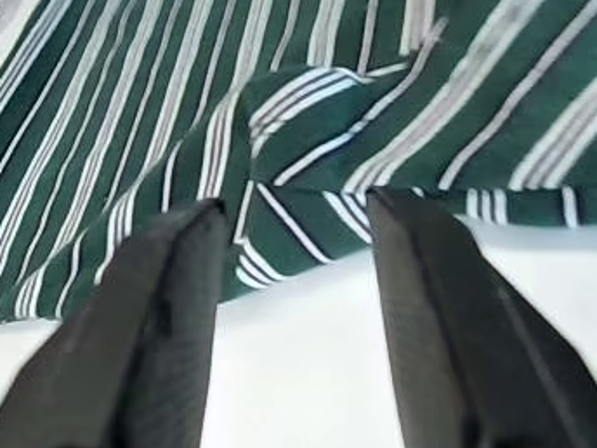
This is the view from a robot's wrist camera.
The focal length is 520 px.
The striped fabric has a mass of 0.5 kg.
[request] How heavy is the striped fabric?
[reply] 0.5 kg
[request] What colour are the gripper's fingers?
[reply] They are dark grey, close to black.
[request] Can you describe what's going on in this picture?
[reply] A piece of striped fabric lies rumpled across a plain white surface, with some folds near its lower edge. Two dark gripper fingers reach in from the bottom of the view, with their tips at the edge of the cloth.
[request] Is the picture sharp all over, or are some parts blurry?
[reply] It's a bit soft overall, and the gripper fingers in the foreground are clearly blurry.
[request] If you measured straight from the point @ (367, 139) to pixel (18, 66) with a ruler, what would you get (cm)?
[reply] 27.8 centimeters
